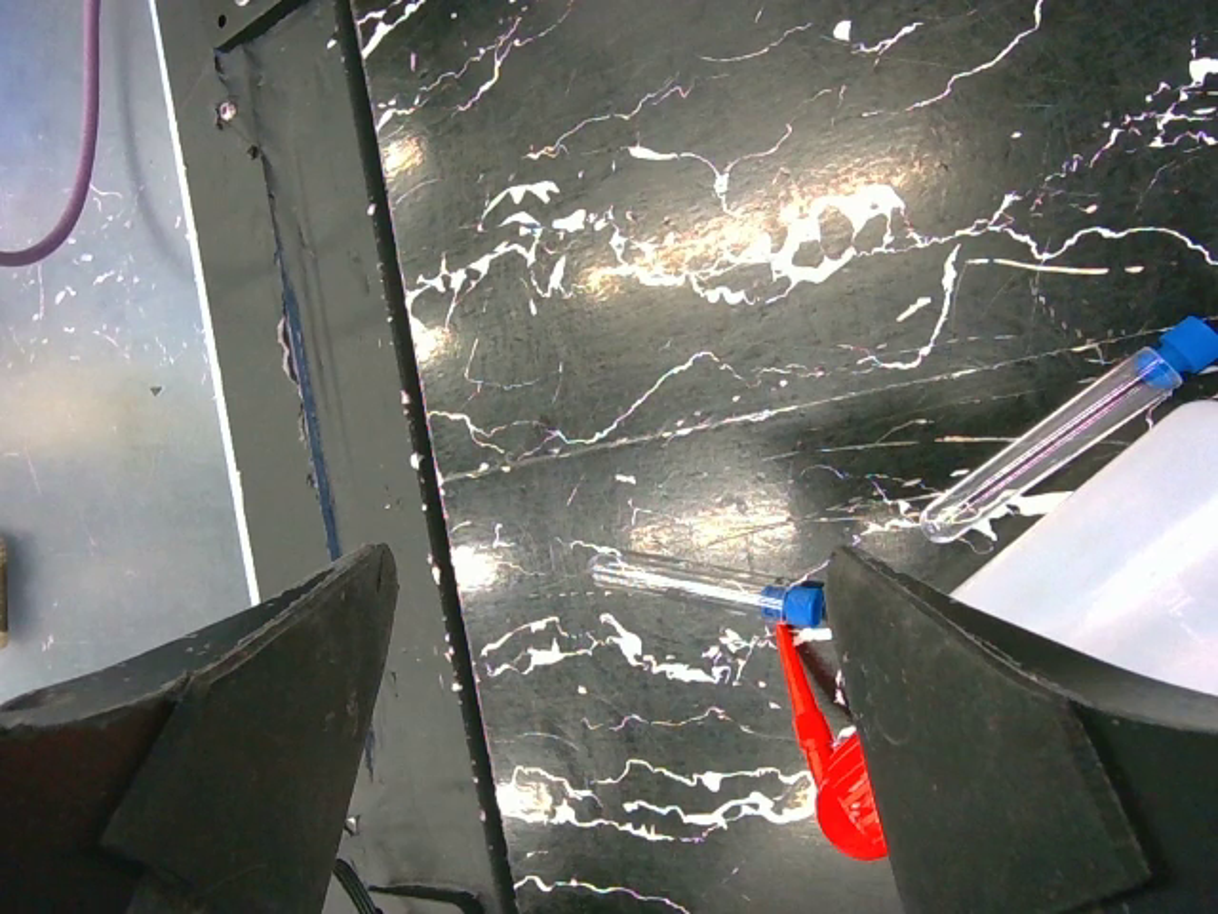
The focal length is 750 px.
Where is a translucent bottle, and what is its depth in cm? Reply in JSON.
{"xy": [1144, 379], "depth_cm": 19.5}
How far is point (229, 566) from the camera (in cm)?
38.9
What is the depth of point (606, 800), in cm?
29.1
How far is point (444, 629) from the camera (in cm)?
32.3
